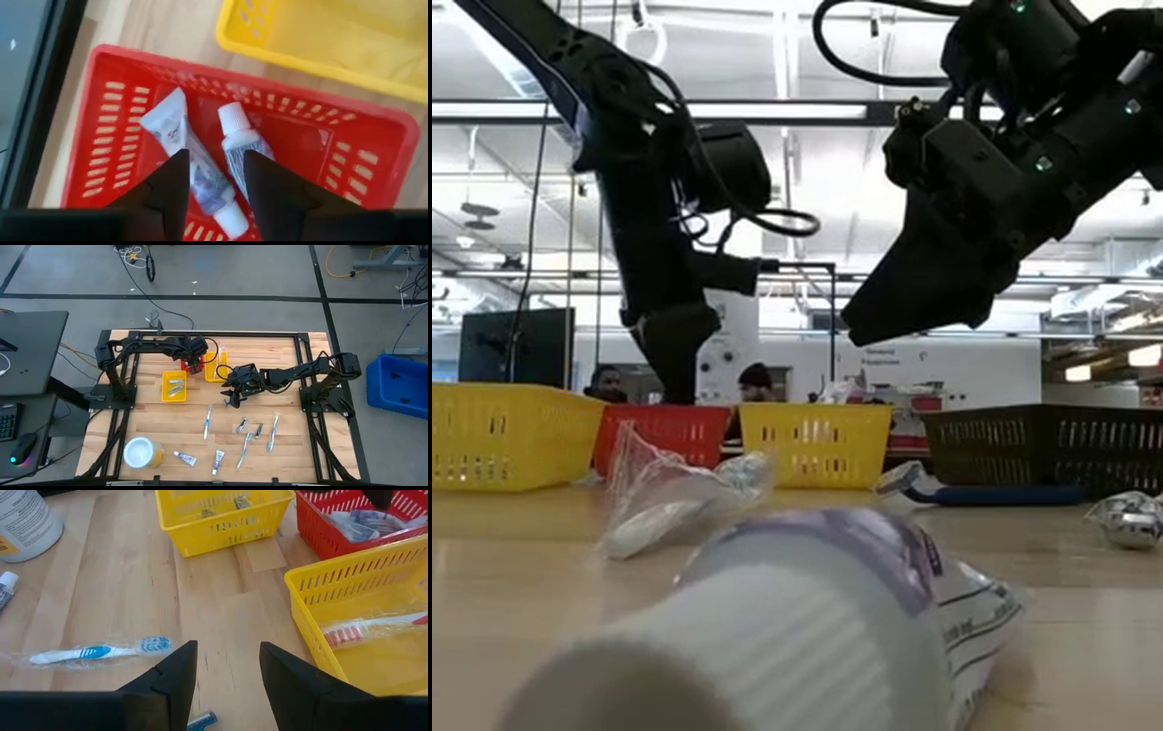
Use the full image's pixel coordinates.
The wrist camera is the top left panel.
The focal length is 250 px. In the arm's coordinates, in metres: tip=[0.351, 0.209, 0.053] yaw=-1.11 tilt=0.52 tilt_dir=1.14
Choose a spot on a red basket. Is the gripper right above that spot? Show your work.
Red basket: pixel (376, 132)
Where the gripper would land: (235, 155)
Offset right in the picture: about 0.067 m
Offset up in the picture: about 0.013 m
Picture right, in the arm's axes = (cos(yaw), sin(yaw)) = (cos(-1.11), sin(-1.11)) = (0.445, -0.896)
Picture up, in the arm's axes = (-sin(yaw), cos(yaw)) = (0.896, 0.445)
Move = offset right * picture right + offset up * picture up = 0.067 * (0.445, -0.896) + 0.013 * (0.896, 0.445) = (0.041, -0.054) m
Goal = tip + move = (0.351, 0.209) + (0.041, -0.054) = (0.392, 0.155) m
Length of the move = sqrt(0.041^2 + (-0.054)^2) = 0.068 m
Lined up (within 0.02 m)? 0.068 >= 0.02, so no
